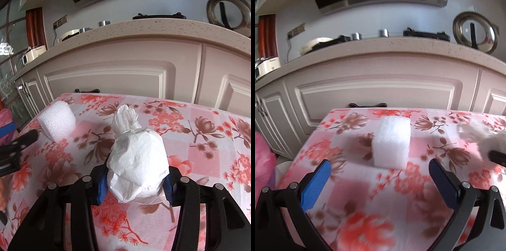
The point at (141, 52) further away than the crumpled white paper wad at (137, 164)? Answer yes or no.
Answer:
Yes
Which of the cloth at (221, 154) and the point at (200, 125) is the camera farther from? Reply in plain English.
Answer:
Looks like the point at (200, 125).
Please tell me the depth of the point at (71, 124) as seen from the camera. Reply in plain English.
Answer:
It's about 239 millimetres away.
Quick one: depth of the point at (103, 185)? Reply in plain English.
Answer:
Maybe 79 millimetres.
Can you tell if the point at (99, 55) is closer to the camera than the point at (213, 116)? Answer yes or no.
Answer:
No
